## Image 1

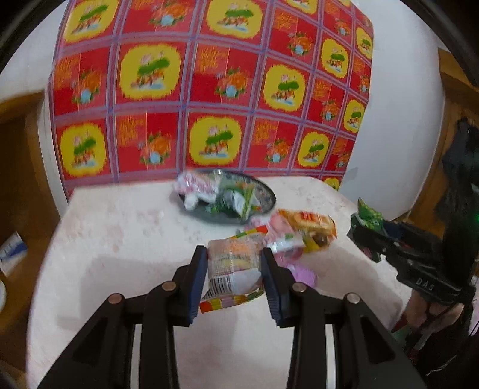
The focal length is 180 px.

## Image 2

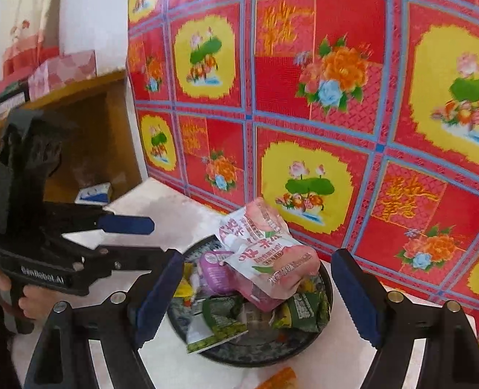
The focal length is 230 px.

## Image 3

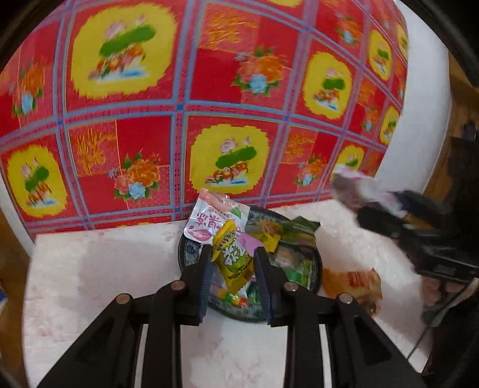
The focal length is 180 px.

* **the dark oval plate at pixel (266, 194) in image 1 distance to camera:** 14 inches
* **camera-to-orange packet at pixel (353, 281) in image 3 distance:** 7 inches
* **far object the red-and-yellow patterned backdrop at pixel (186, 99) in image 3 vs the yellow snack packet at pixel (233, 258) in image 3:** the red-and-yellow patterned backdrop
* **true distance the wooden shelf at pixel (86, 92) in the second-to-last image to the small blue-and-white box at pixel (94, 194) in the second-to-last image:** 13 inches
